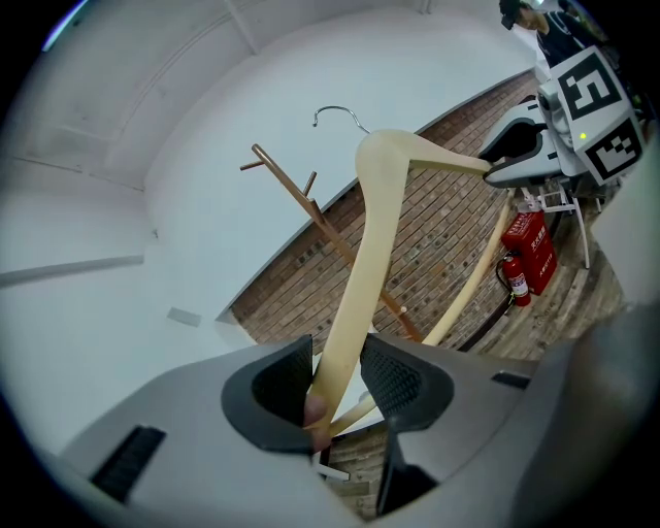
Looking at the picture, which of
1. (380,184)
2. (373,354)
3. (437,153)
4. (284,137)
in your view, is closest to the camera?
(373,354)

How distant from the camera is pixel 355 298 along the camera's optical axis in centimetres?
9.3

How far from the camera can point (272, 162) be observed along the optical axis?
474mm

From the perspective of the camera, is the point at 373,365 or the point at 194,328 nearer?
the point at 373,365

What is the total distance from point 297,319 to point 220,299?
1.734 feet

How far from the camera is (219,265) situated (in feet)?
2.764

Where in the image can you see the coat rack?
(308,211)

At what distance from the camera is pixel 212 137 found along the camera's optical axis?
0.754 m

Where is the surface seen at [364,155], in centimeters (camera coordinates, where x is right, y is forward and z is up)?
(2.6, 11.1, 8.6)

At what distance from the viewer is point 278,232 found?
777mm

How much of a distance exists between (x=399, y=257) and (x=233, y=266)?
38.31 inches

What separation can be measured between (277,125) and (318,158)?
1.182 feet

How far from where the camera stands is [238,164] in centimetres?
75.6

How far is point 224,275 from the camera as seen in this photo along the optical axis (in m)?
0.848

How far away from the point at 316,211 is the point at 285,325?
859 millimetres

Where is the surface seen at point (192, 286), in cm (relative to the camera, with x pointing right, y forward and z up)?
(-100.1, 89.1, -17.6)

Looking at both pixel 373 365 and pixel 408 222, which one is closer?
pixel 373 365

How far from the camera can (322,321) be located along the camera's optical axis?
0.961 meters

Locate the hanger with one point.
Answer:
[376, 227]
